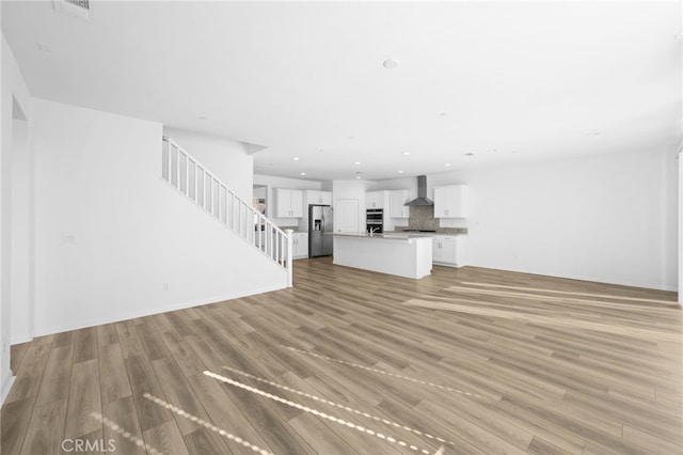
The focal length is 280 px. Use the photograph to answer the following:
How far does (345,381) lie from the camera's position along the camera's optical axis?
7.61 ft

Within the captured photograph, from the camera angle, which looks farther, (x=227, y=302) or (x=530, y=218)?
(x=530, y=218)

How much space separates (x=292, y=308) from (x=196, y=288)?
5.12ft

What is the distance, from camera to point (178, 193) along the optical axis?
13.8 feet

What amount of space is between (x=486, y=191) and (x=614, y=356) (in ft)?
18.9

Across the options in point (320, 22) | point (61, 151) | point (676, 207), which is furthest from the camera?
point (676, 207)

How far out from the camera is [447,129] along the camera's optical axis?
443 cm

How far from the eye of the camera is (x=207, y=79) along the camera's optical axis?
2867mm

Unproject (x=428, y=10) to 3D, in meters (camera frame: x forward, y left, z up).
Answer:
(1.89, -0.59, 1.47)

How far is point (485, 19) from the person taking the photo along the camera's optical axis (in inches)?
77.7

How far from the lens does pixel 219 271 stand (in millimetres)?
4633

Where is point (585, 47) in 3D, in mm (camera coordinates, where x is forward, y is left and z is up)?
(2293, -2003, 1477)

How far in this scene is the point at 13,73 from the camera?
8.10 feet

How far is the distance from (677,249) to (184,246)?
350 inches

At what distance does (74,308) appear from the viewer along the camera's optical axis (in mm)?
3467

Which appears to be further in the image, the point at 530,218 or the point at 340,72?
the point at 530,218

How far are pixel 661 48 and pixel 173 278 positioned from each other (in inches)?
233

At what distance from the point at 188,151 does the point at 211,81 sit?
254 cm

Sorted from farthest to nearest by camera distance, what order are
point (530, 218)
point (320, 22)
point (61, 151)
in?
point (530, 218) > point (61, 151) > point (320, 22)

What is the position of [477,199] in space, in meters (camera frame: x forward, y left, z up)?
(8.06, -3.93, 0.82)

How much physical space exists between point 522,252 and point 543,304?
3178 millimetres

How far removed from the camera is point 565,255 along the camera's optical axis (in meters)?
6.61

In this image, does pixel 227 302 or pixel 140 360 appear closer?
pixel 140 360
